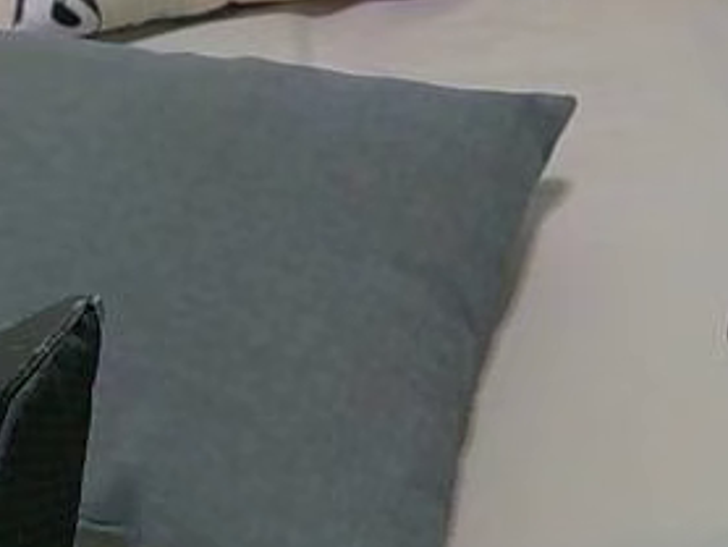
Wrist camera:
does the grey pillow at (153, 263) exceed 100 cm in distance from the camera No.
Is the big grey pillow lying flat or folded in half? It is lying flat on the pale surface.
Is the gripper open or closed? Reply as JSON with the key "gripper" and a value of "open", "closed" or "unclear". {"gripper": "unclear"}
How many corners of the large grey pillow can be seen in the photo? Just one
